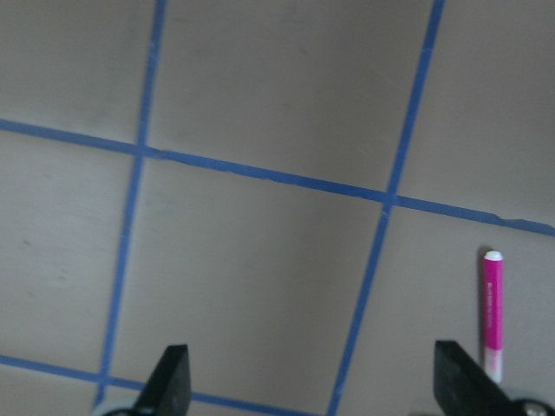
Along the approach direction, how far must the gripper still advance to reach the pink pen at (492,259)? 9.1 in
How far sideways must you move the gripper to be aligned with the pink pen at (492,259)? right: 7.6 in
